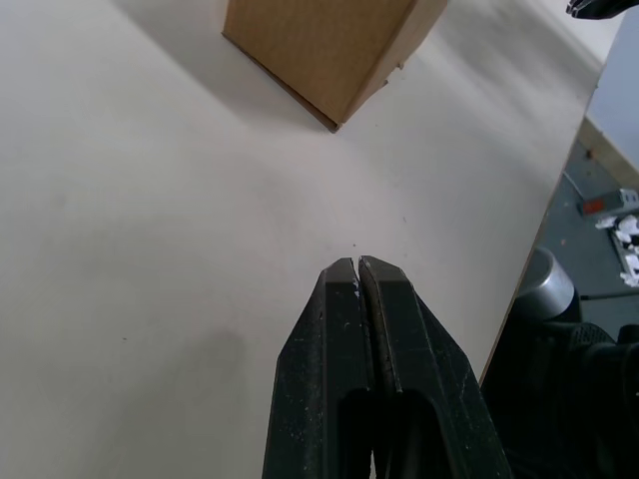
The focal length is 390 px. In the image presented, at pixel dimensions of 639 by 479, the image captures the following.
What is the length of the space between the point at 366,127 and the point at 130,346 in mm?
132

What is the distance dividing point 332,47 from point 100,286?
4.33 inches

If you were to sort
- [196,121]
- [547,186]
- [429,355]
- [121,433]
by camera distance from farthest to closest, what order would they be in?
[547,186] → [196,121] → [121,433] → [429,355]

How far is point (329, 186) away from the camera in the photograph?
0.157m

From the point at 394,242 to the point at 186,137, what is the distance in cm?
8.7

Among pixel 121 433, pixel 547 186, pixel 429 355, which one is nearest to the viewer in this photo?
pixel 429 355

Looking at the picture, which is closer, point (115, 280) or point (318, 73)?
point (115, 280)

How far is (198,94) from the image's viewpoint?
0.482 ft

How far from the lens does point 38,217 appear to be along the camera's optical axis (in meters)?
0.106

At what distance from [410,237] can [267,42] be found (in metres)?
0.096

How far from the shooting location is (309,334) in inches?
2.73

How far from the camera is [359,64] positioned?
14.1 centimetres

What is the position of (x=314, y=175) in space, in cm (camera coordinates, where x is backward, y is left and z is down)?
(-15.5, 0.2, -2.5)

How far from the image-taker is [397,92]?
0.661ft

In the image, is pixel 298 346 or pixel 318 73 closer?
pixel 298 346

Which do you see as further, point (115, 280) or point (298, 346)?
point (115, 280)

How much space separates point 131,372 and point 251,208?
0.204ft

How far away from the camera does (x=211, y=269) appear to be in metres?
0.120

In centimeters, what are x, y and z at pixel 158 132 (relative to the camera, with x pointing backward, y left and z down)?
(-13.3, 5.5, -3.6)

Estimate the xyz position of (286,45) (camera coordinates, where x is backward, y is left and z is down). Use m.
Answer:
(-0.149, 0.013, -0.074)

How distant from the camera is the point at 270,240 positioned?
133mm

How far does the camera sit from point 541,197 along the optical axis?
0.733ft

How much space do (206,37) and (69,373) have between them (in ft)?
0.445
